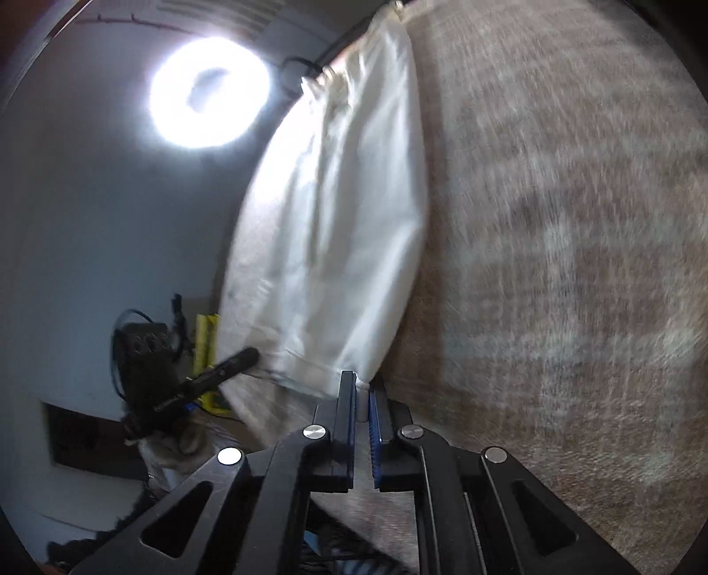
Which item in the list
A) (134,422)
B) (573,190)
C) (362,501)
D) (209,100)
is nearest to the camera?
(573,190)

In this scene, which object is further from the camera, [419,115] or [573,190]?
[419,115]

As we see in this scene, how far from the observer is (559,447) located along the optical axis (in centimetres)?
6.2

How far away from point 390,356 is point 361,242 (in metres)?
0.074

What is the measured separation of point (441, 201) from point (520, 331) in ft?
0.240

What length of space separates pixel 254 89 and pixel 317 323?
0.614 m

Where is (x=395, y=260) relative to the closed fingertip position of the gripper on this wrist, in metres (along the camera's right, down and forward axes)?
(0.020, -0.060, 0.006)

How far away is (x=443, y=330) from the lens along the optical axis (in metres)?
0.111

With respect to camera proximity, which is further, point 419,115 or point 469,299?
point 419,115

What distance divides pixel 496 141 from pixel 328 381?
16.3cm

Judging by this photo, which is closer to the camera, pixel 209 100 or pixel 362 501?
pixel 362 501

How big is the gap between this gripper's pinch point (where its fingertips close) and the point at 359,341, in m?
0.022

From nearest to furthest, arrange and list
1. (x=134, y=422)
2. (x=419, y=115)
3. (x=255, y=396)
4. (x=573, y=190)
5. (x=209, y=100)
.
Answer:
1. (x=573, y=190)
2. (x=419, y=115)
3. (x=134, y=422)
4. (x=255, y=396)
5. (x=209, y=100)

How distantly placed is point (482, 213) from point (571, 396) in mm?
79

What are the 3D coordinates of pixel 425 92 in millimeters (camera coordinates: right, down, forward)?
(50, -151, 142)

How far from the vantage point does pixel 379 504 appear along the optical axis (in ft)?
0.378

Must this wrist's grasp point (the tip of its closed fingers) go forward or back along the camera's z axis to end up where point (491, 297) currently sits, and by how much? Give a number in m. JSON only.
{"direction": "back", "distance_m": 0.034}

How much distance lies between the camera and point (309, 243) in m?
0.213

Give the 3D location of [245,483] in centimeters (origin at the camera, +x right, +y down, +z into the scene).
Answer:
(-3.0, 4.9, 6.0)

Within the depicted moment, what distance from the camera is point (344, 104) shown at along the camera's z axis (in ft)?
0.768

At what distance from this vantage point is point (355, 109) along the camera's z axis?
19.5 centimetres

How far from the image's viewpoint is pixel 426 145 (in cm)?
13.6

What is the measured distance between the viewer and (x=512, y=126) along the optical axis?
0.092 m

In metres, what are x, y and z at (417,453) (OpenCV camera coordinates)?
(0.018, 0.043, 0.070)

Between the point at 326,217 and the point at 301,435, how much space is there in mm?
162

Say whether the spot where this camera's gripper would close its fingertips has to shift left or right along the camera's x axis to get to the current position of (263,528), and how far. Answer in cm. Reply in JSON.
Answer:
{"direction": "left", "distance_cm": 2.0}

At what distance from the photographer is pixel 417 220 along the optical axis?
0.130m
